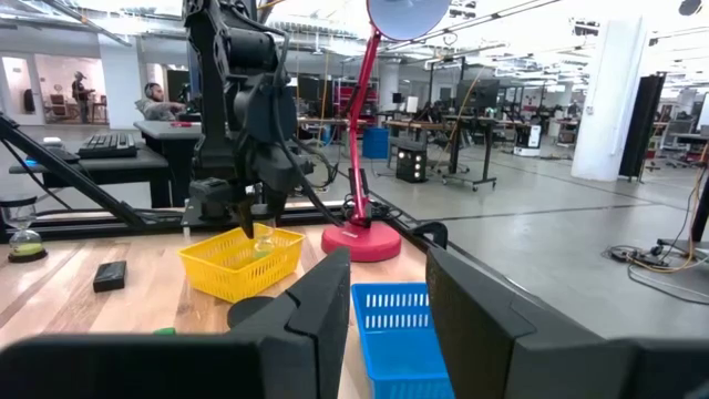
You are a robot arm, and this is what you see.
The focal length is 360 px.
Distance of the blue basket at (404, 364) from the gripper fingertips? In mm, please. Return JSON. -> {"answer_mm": 301}
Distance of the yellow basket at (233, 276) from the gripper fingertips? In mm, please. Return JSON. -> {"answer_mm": 376}
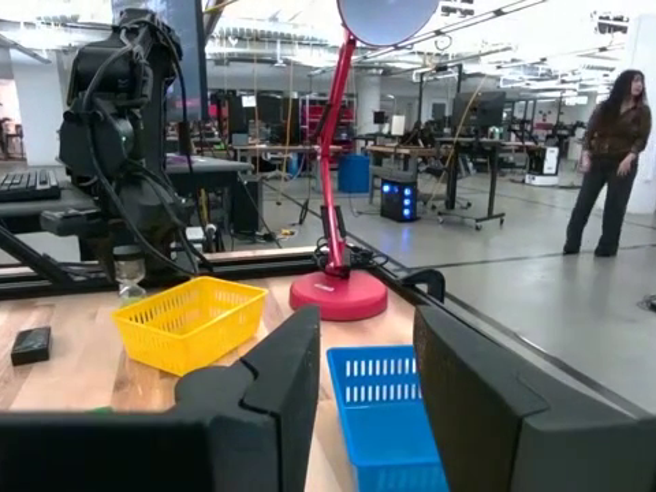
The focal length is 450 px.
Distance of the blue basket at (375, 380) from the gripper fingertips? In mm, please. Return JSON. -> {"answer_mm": 329}
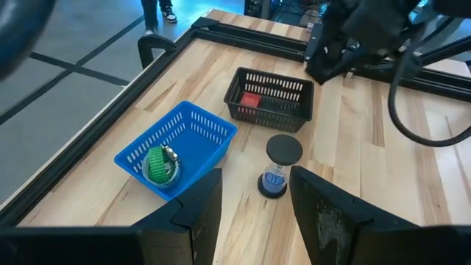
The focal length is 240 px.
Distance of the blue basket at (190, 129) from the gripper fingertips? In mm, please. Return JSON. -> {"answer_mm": 339}
